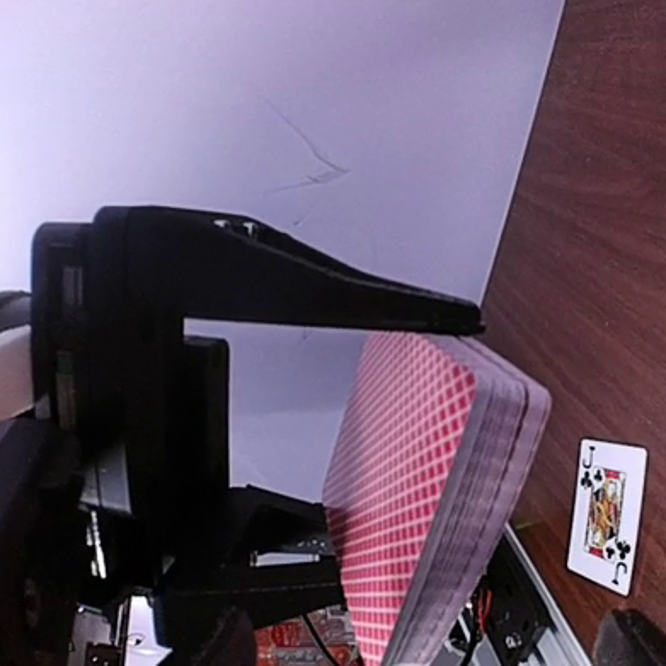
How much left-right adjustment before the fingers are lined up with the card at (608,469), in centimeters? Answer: right: 11.6 cm
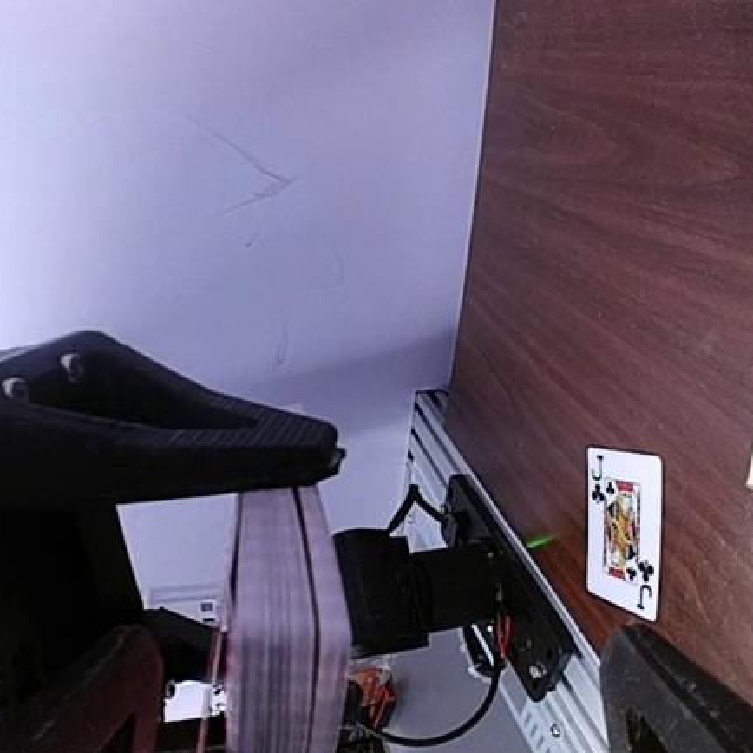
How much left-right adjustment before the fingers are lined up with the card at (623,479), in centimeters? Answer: right: 13.2 cm
